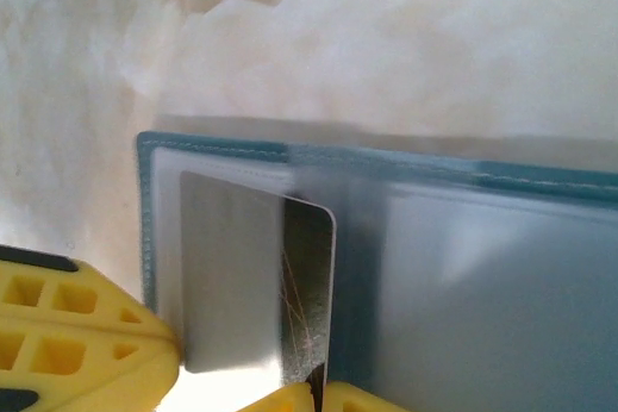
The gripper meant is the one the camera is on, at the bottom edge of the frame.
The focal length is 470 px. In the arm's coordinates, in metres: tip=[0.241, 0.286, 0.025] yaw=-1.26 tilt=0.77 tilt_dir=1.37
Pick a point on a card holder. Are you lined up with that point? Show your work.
Card holder: pixel (526, 335)
Where the gripper would land, going straight down: (343, 393)
Gap right in the picture ≈ 0.036 m
Gap up in the picture ≈ 0.020 m
Picture right, in the arm's axes = (cos(yaw), sin(yaw)) = (cos(-1.26), sin(-1.26)) = (0.306, -0.952)
Picture up, in the arm's axes = (-sin(yaw), cos(yaw)) = (0.952, 0.306)
Move = gap right × picture right + gap up × picture up = 0.036 × (0.306, -0.952) + 0.020 × (0.952, 0.306) = (0.030, -0.028) m
New position = tip + move = (0.241, 0.286) + (0.030, -0.028) = (0.271, 0.258) m
Length of the move = √(0.030² + (-0.028)²) = 0.041 m
Lined up (within 0.02 m)? 0.041 ≥ 0.02, so no
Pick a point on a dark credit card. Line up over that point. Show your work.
Dark credit card: pixel (310, 287)
Where the gripper would land, going straight down: (343, 393)
Gap right in the picture ≈ -0.006 m
Gap up in the picture ≈ 0.023 m
Picture right, in the arm's axes = (cos(yaw), sin(yaw)) = (cos(-1.26), sin(-1.26)) = (0.306, -0.952)
Picture up, in the arm's axes = (-sin(yaw), cos(yaw)) = (0.952, 0.306)
Move = gap right × picture right + gap up × picture up = -0.006 × (0.306, -0.952) + 0.023 × (0.952, 0.306) = (0.020, 0.013) m
New position = tip + move = (0.241, 0.286) + (0.020, 0.013) = (0.261, 0.299) m
Length of the move = √(0.020² + 0.013²) = 0.024 m
Already lined up (within 0.02 m)? 0.024 ≥ 0.02, so no
